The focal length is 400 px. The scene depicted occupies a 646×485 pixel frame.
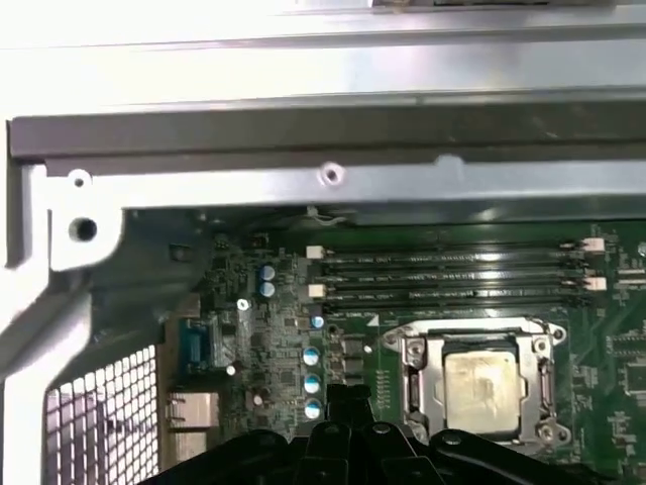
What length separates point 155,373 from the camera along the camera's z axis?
188 millimetres

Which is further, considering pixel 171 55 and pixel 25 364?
pixel 171 55

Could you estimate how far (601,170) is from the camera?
0.253ft

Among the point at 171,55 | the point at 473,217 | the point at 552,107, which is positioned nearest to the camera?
the point at 552,107

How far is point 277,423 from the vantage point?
0.22m

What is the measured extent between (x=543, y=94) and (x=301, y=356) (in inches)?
8.86

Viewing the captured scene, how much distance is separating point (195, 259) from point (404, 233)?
0.12 metres

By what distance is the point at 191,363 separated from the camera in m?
0.22

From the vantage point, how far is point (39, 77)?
25.1cm

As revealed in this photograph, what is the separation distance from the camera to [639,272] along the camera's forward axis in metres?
0.22

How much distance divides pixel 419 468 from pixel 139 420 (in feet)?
0.43

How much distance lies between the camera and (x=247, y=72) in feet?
0.84

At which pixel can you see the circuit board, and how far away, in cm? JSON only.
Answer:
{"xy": [274, 333], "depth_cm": 22.4}

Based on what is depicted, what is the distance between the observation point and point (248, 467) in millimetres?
97

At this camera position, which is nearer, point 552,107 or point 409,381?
point 552,107

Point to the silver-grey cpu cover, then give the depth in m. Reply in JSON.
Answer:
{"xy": [417, 389], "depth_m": 0.217}

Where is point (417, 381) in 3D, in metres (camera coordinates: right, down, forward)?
(0.053, 0.073, 0.217)

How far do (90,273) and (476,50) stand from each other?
0.26 metres

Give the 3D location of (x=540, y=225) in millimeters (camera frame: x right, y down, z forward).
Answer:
(123, -12, 223)
